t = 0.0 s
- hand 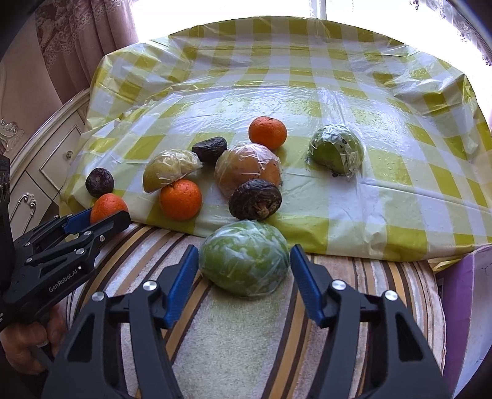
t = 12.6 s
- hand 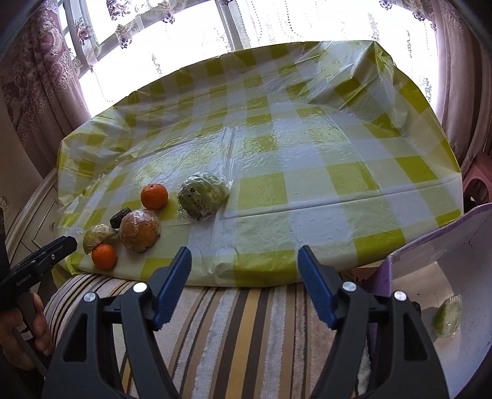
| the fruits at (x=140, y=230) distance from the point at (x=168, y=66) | 64.1cm |
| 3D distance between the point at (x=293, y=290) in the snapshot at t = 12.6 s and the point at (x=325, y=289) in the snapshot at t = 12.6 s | 9.3cm |
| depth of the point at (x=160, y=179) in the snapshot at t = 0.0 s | 14.2cm |
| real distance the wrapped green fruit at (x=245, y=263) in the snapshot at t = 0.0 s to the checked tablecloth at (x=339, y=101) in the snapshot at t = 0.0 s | 31.5cm |
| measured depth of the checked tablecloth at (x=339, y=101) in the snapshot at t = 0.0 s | 26.8cm |
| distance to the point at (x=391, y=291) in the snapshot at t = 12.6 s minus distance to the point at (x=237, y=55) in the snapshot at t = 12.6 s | -38.6cm |
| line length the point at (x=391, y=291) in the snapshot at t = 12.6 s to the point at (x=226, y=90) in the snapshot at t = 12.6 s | 60.9cm |
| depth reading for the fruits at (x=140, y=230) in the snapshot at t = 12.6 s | 19.9cm |
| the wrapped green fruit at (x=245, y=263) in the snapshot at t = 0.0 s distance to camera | 9.6cm |
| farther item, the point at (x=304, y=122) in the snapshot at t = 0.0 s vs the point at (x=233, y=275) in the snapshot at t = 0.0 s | the point at (x=304, y=122) in the snapshot at t = 0.0 s |
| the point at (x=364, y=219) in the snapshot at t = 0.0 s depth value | 14.2cm |
